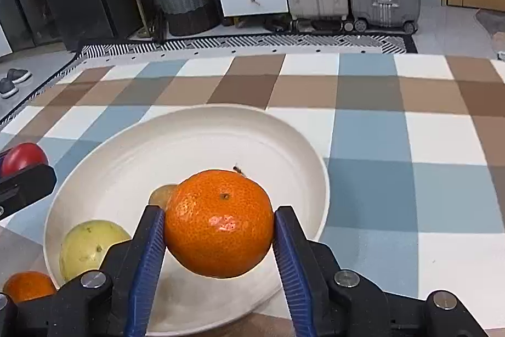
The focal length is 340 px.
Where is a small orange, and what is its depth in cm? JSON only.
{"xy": [219, 213], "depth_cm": 10.9}
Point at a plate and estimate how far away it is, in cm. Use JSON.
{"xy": [112, 184], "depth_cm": 26.8}
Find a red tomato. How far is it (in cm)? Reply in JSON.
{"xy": [27, 153], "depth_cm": 16.5}
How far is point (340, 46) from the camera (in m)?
1.36
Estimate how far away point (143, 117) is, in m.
0.35
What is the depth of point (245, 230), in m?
0.11
